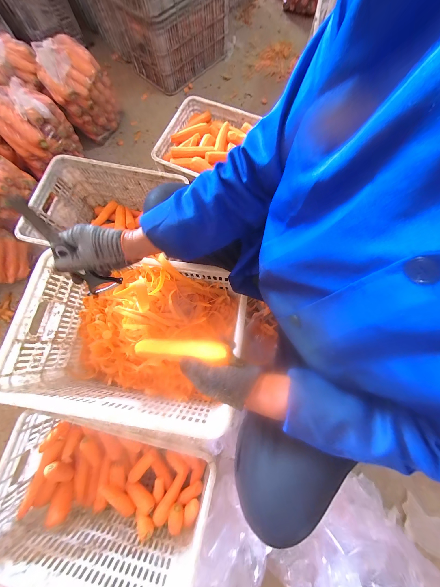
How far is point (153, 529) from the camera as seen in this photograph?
588 millimetres

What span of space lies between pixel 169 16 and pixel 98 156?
72.2 cm

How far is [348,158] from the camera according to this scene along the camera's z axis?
15.7cm

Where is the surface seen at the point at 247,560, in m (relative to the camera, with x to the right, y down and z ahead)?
(0.068, 0.668, 0.486)

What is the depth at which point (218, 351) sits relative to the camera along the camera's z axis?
1.083ft

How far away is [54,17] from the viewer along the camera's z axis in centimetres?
125.6

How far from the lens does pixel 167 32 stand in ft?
3.282

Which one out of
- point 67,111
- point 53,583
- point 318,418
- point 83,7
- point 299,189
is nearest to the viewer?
point 299,189

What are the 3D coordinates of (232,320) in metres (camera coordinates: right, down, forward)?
(0.040, 0.089, 0.647)

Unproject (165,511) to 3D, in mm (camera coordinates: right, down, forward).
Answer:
(-166, 669, 603)

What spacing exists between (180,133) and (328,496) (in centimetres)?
107.6

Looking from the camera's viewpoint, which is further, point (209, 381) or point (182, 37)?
point (182, 37)

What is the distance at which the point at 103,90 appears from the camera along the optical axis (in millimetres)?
982

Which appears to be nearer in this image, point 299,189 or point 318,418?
point 299,189

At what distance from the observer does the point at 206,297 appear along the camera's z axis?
0.653 meters

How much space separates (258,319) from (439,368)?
593 mm

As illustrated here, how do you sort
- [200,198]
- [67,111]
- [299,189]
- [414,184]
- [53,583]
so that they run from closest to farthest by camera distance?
[414,184]
[299,189]
[200,198]
[53,583]
[67,111]

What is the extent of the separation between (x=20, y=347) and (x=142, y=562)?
665 millimetres

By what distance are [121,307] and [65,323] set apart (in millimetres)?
266

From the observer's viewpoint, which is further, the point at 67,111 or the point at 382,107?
the point at 67,111

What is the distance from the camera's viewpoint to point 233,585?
472mm

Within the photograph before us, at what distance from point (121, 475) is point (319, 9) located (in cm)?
192.4

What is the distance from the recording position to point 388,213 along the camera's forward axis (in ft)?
0.503
